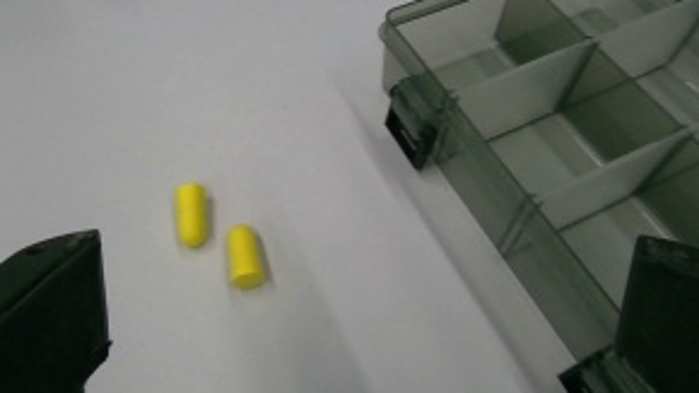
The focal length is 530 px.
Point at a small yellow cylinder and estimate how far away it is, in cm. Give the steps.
Pixel: (242, 242)
Edges: (242, 224), (248, 287)
Apparent size = sqrt((248 - 242)**2 + (287 - 224)**2) = 63 px
Physical size ~ 2.4 cm
Depth = focal length * physical size / apparent size = 530 * 2.4 / 63 = 20.2 cm
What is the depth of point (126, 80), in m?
0.259
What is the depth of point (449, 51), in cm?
24.4
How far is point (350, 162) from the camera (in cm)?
22.6
